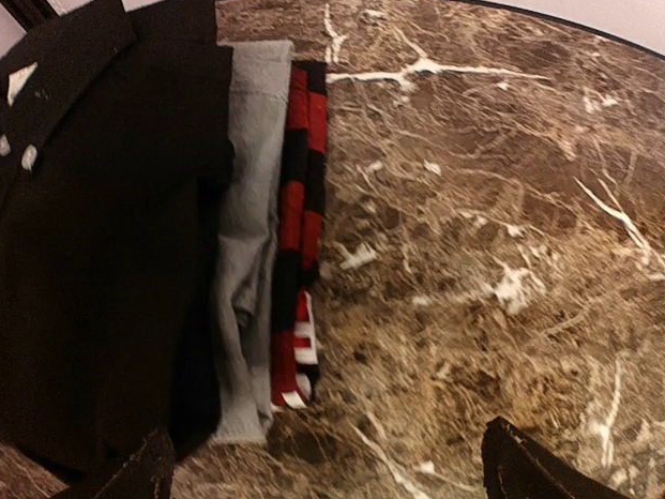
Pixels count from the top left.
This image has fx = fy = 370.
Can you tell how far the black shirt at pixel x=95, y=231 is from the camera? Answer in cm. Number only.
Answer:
13.7
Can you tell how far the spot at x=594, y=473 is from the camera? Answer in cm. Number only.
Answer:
16.2
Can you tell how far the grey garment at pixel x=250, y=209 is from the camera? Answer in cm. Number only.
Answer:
17.3
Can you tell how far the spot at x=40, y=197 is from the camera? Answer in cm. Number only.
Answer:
13.4
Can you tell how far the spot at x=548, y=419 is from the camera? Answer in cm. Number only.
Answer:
17.5
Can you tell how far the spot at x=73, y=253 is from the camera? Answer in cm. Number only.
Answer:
13.2
